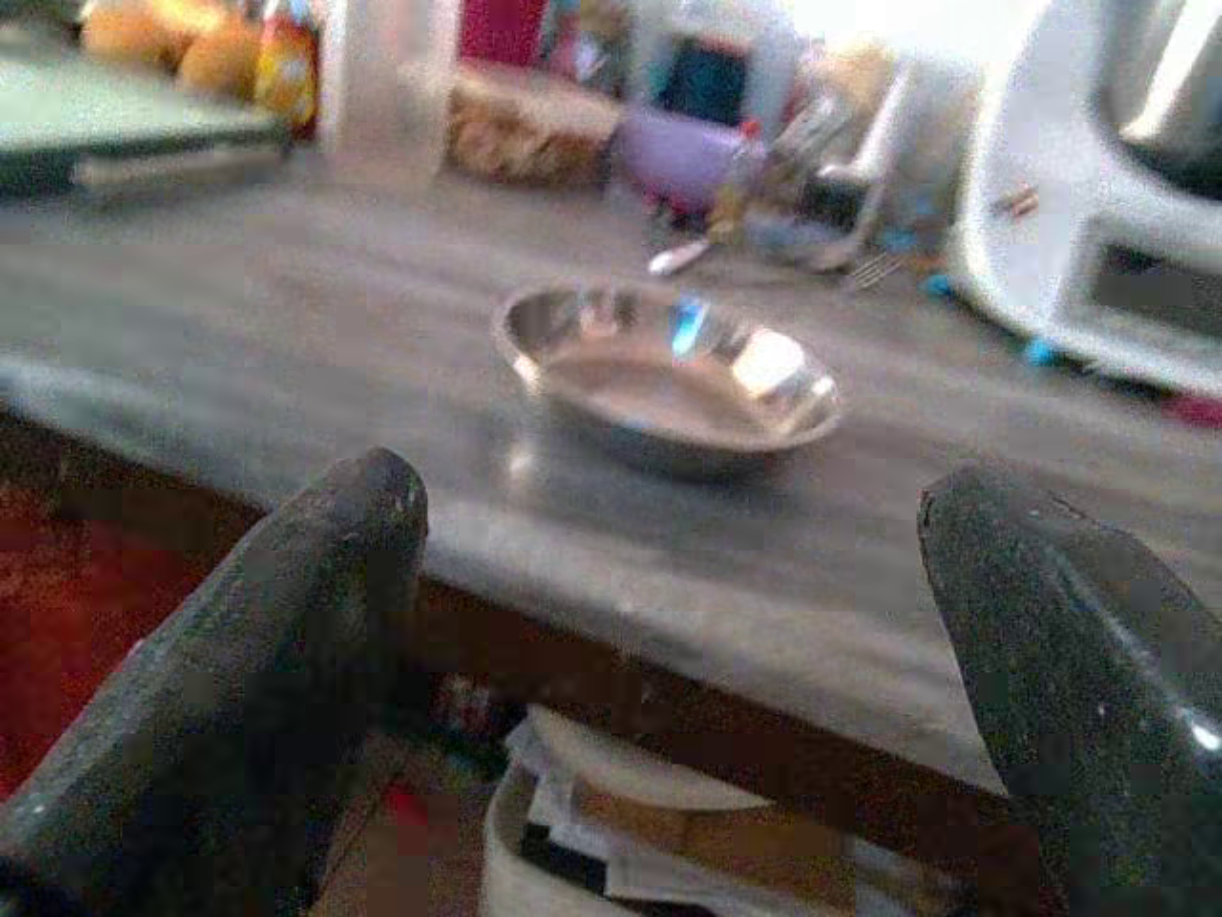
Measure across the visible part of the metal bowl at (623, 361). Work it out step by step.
Actual size ≈ 12.7 cm
Edge pixels: (503, 309), (811, 443)
Size in the image = √((811 − 503)² + (443 − 309)²) = 336 px
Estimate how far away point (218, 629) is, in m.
0.062
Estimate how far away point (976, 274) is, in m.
0.529
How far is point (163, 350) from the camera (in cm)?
26.8
